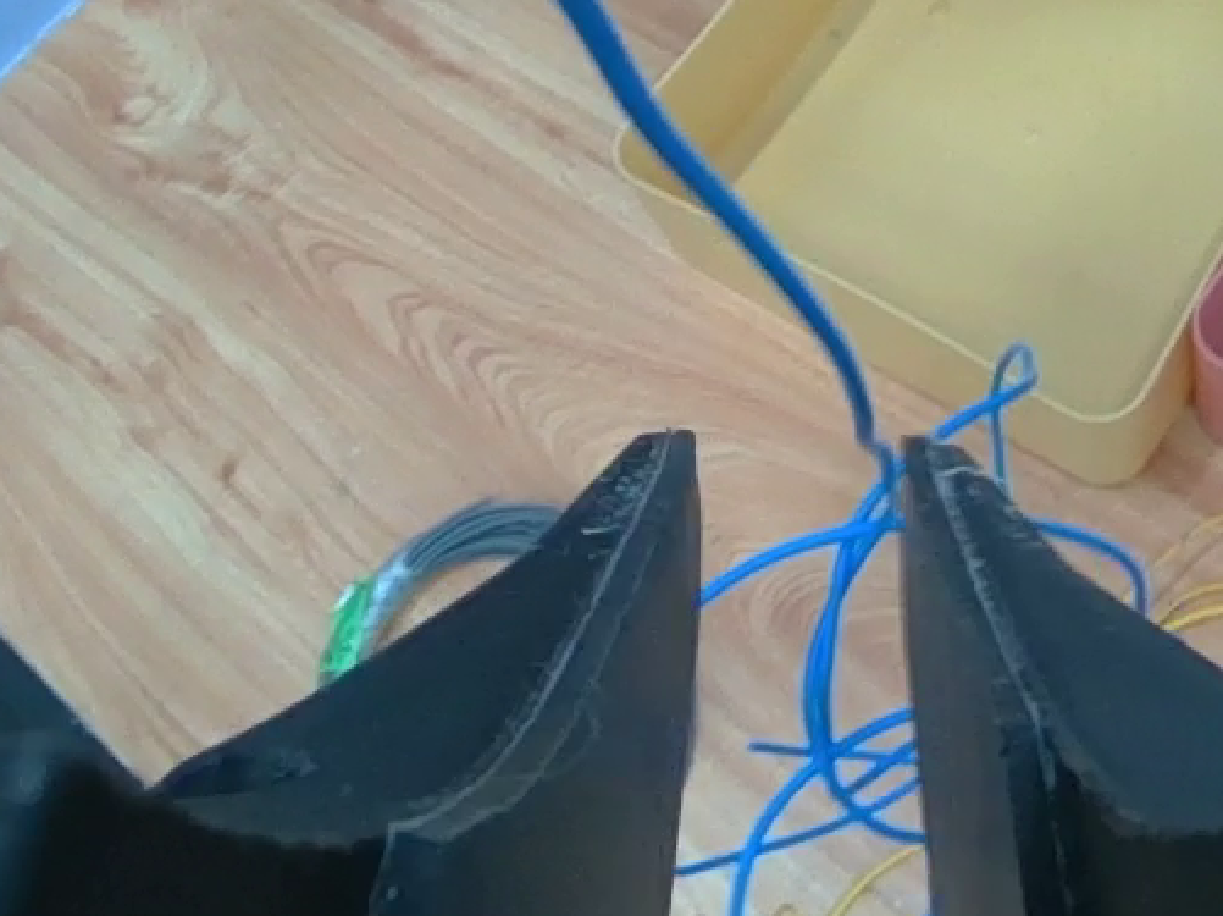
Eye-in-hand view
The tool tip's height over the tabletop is 12.3 in.
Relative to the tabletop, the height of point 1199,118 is 0.0 in.
